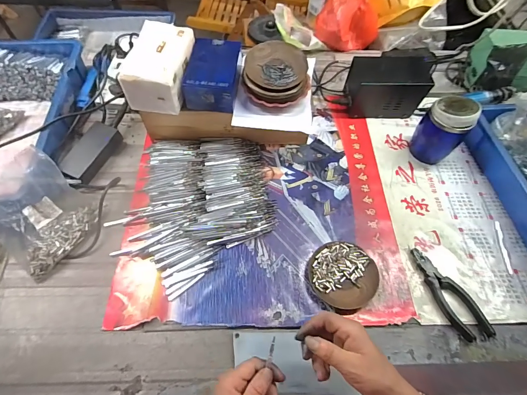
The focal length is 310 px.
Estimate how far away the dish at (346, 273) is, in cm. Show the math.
Edge pixels: (305, 277), (379, 277)
Physical size parallel to the image plane ≈ 13.0 cm
Size in the image = 379 - 305 = 74 px
Distance = focal length · physical size / size in the image = 310 · 13.0 / 74 = 54.5 cm
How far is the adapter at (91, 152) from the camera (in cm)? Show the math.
Edge pixels: (112, 127), (70, 178)
Physical size parallel to the image plane ≈ 13.5 cm
Size in the image = √((112 - 70)² + (178 - 127)²) = 66 px
Distance = focal length · physical size / size in the image = 310 · 13.5 / 66 = 63.4 cm
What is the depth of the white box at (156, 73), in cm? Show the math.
Edge pixels: (165, 22), (147, 112)
Physical size parallel to the image plane ≈ 17.2 cm
Size in the image = √((165 - 147)² + (112 - 22)²) = 92 px
Distance = focal length · physical size / size in the image = 310 · 17.2 / 92 = 58.0 cm
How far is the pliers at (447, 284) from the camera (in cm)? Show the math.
Edge pixels: (410, 250), (475, 337)
Physical size parallel to the image plane ≈ 18.6 cm
Size in the image = √((475 - 410)² + (337 - 250)²) = 109 px
Distance = focal length · physical size / size in the image = 310 · 18.6 / 109 = 52.9 cm
